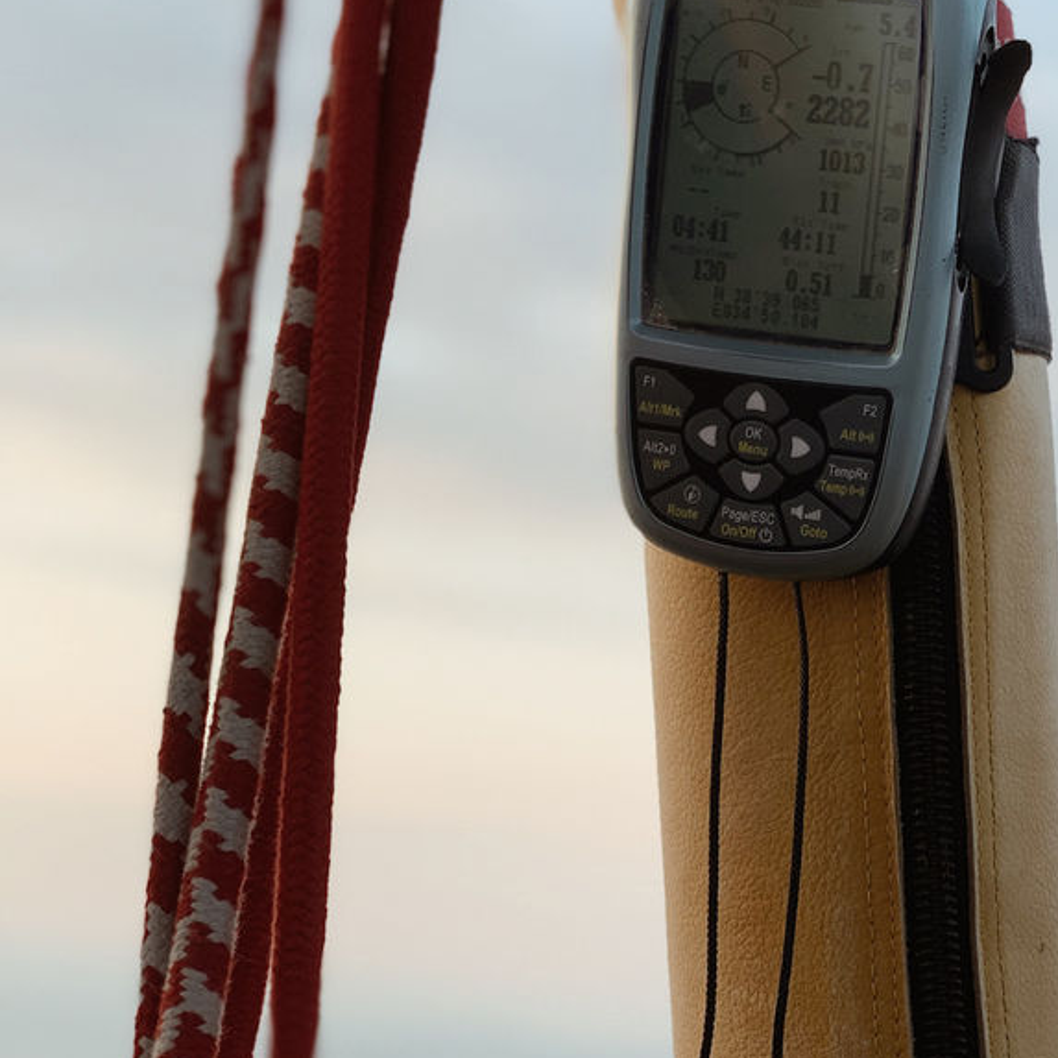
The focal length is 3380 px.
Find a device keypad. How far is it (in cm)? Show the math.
Pixel: (756, 456)
Edges: (634, 434), (876, 477)
Apparent size = √((876 − 634)² + (477 − 434)²) = 246 px
True size ≈ 4.8 cm
Distance = focal length × true size / apparent size = 3380 × 4.8 / 246 = 66.0 cm
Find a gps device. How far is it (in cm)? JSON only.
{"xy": [800, 196], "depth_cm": 66.5}
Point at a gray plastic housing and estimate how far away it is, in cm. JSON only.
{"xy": [940, 154], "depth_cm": 65.5}
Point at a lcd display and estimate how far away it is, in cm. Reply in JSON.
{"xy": [787, 157], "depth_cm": 66.8}
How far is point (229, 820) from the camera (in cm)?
63.2
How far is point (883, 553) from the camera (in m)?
0.647
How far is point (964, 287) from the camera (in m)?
0.661
